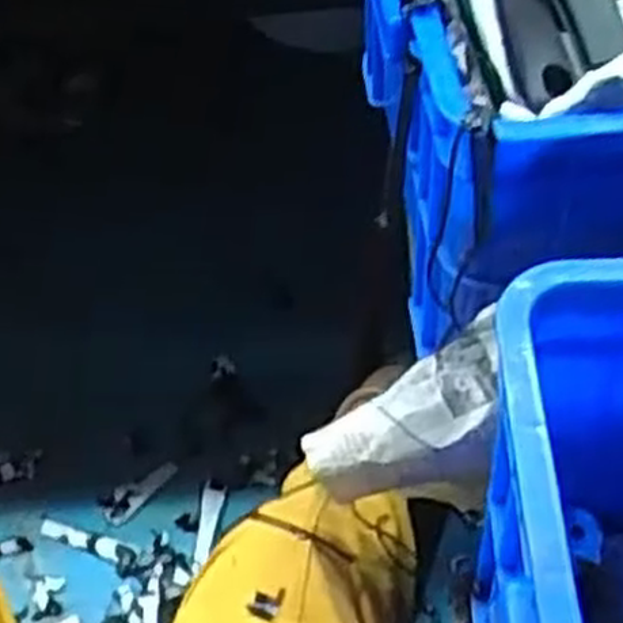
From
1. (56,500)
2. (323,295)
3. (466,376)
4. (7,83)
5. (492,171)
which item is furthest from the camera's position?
(7,83)

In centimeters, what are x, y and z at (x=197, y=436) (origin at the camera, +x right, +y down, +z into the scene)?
(-13.8, 14.9, 125.4)

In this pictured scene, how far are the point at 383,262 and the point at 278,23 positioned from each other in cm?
44.0

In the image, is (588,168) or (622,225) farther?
(622,225)

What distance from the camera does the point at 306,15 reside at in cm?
148.6

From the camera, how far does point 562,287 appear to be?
1.373 ft

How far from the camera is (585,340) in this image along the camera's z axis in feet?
1.44

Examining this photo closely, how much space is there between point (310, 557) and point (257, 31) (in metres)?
1.12

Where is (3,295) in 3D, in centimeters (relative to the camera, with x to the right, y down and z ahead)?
(-38.7, -2.1, 128.8)

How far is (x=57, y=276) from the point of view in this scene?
1285 mm

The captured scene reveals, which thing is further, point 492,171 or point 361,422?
point 361,422

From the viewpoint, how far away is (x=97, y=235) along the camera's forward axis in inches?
49.72

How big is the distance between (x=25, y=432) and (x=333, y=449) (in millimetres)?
979

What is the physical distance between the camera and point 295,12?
147.9 centimetres

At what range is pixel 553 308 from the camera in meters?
0.42

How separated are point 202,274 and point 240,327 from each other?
0.09m

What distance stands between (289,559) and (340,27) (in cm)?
114.4

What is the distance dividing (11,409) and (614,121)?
110.0cm

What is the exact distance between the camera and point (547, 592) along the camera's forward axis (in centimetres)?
34.2

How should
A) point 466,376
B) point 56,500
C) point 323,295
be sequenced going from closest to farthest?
1. point 466,376
2. point 56,500
3. point 323,295

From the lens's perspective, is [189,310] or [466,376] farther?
[189,310]

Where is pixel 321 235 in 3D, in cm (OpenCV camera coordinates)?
(1.2, -9.6, 129.8)

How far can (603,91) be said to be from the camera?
441 millimetres
